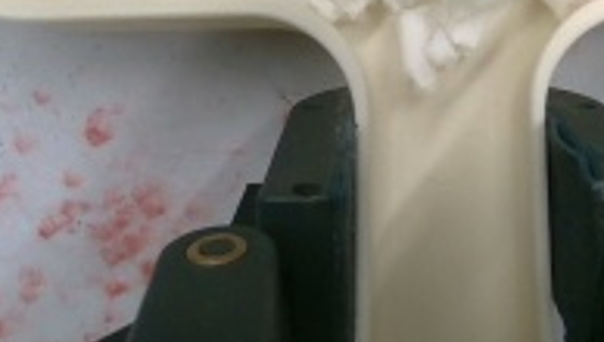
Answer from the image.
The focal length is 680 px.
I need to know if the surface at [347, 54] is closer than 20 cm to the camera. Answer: yes
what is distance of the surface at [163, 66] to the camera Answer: About 11.6 cm.
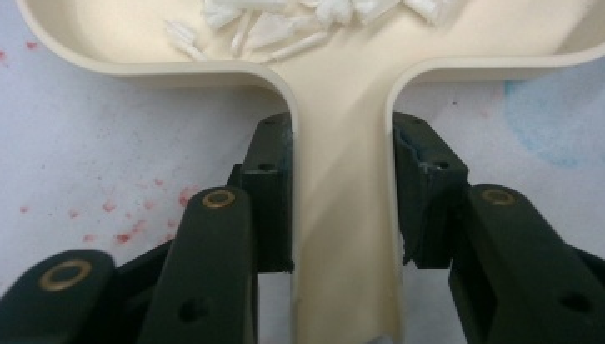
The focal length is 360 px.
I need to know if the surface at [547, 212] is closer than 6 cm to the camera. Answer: no
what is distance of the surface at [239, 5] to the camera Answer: About 10.3 cm.
